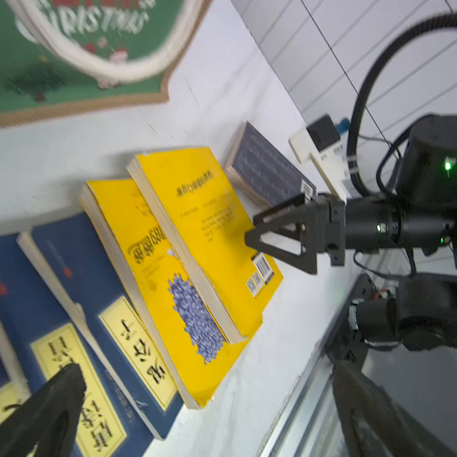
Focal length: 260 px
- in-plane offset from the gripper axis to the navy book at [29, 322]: 12 centimeters to the left; 5 centimeters down
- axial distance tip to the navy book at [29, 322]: 7 centimeters
